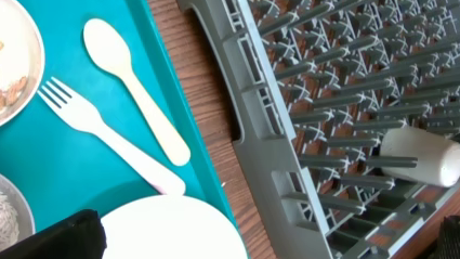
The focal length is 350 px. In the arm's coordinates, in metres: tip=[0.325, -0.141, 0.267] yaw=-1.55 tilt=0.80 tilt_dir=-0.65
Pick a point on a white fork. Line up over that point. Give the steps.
White fork: at (67, 103)
Where the gripper would land: (112, 174)
Gap right in the image ≈ -0.042 m
Gap up in the image ≈ 0.062 m
Image right, in the arm's axes = (cos(yaw), sin(yaw)) = (cos(-1.55), sin(-1.55)) = (0.021, -1.000)
Image up, in the arm's axes = (-sin(yaw), cos(yaw)) = (1.000, 0.021)
Move = gap right * image right + gap up * image up = -0.042 * (0.021, -1.000) + 0.062 * (1.000, 0.021) = (0.061, 0.043) m
Target = tip + move = (0.325, -0.141) + (0.061, 0.043) = (0.386, -0.098) m
Length of the move = sqrt(0.061^2 + 0.043^2) = 0.075 m
Lined up before the move (within 0.02 m)? 0.075 >= 0.02, so no
